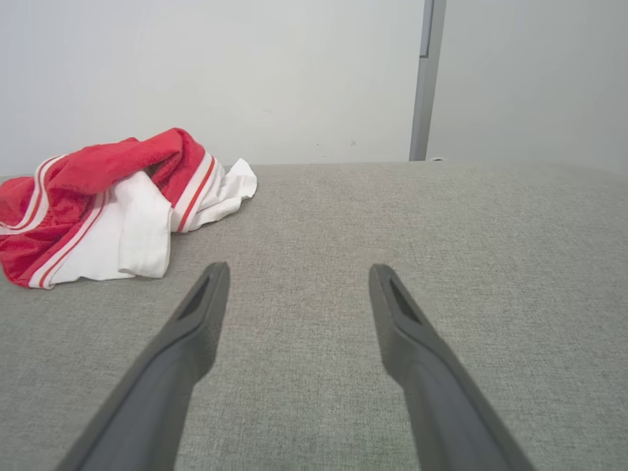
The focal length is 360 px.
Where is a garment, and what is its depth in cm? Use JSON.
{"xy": [88, 211], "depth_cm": 31.3}
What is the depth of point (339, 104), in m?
0.613
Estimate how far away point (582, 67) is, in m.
0.559
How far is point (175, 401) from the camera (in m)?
0.071
